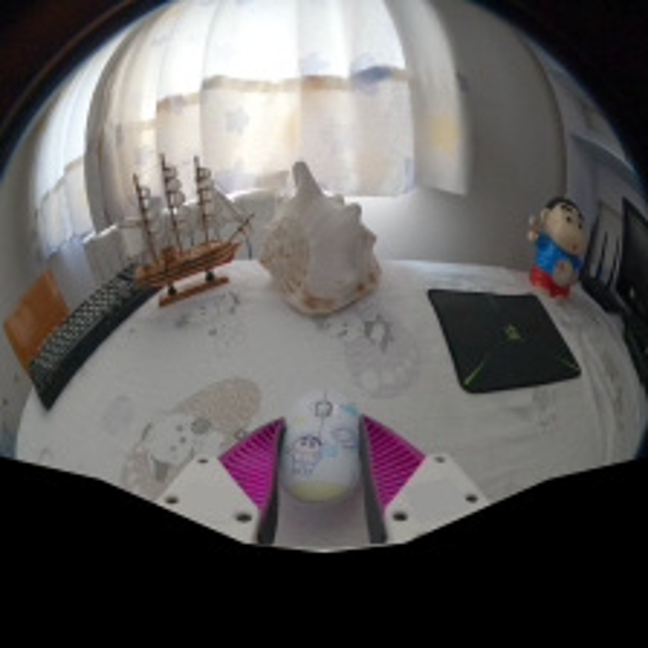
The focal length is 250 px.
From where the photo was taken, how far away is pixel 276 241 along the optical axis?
340mm

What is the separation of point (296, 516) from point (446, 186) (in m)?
0.69

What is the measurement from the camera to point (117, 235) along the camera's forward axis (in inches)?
21.87

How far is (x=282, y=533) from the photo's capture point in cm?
13.1

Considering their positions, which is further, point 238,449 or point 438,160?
point 438,160

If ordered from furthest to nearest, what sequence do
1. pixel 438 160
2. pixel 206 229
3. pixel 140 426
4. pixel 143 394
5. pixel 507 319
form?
1. pixel 438 160
2. pixel 206 229
3. pixel 507 319
4. pixel 143 394
5. pixel 140 426

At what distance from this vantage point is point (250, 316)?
13.12 inches

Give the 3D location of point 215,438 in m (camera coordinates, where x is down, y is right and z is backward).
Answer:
(0.103, -0.097, -0.194)

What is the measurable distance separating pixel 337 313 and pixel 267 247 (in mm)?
143

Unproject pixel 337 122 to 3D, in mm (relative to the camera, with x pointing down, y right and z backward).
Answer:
(-434, 28, -419)

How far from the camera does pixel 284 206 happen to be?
338 mm

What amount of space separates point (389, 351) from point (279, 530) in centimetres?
21.6

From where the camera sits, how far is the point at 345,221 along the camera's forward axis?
283 mm

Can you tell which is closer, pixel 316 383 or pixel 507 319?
pixel 316 383

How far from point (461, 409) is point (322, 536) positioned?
6.78 inches

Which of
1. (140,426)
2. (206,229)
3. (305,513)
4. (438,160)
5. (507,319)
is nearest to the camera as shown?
(305,513)

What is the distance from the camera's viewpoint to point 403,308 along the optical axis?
34.6cm

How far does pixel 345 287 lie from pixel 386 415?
174 mm

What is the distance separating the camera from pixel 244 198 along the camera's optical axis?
0.55 metres

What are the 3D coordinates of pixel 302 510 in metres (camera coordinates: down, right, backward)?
(0.138, -0.016, -0.147)

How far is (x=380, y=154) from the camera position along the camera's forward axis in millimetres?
430

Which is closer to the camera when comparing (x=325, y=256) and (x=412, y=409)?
(x=412, y=409)

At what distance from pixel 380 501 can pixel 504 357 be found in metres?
0.28
